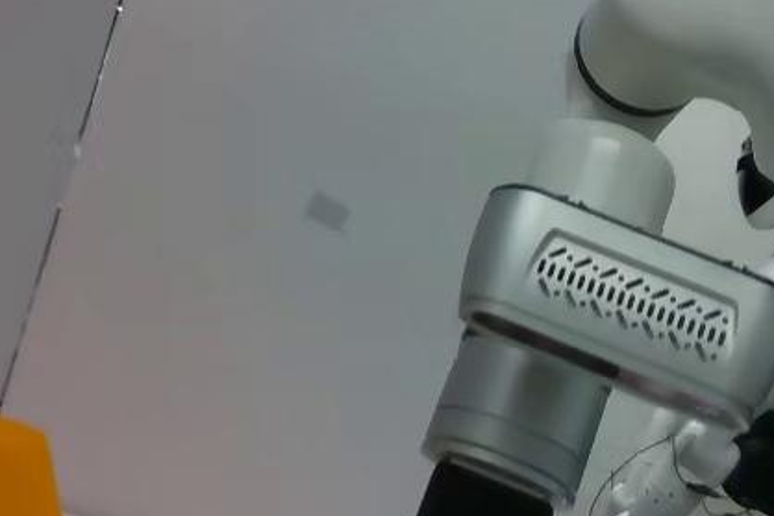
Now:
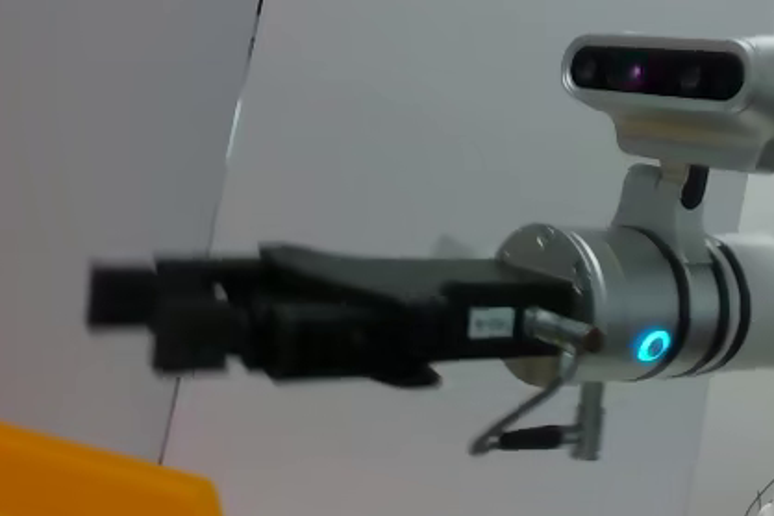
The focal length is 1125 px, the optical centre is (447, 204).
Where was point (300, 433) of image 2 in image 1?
[152, 389]
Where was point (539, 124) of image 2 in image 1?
[425, 87]
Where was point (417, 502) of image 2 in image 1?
[270, 465]
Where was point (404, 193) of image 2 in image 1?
[280, 146]
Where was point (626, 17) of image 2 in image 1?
out of view
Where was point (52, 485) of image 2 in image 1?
out of view
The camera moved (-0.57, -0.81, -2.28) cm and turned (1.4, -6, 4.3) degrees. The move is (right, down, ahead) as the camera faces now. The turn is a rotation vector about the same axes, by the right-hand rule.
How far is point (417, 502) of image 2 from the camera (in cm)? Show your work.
Same point in image 1: (270, 465)
Lens distortion: small
Without the rotation = (270, 465) rotated by (-1.4, 6, -4.3) degrees = (409, 499)
Disparity in x = 409 - 417 = -8 px, too small to triangulate
Depth: about 86.0 cm
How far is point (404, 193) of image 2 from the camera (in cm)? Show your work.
Same point in image 1: (280, 146)
Lens distortion: small
Without the rotation = (280, 146) rotated by (-1.4, 6, -4.3) degrees = (396, 182)
Disparity in y = 182 - 193 = -11 px
Pixels from centre = 182 - 204 = -22 px
Depth = (focal length * move down - pixels from centre * move ahead) / disparity = (1125 * (-0.81) - (-22) * (-2.28)) / (-11) = (-911.25 - 50.16) / (-11) = -961.41 / (-11) = 87.4 cm
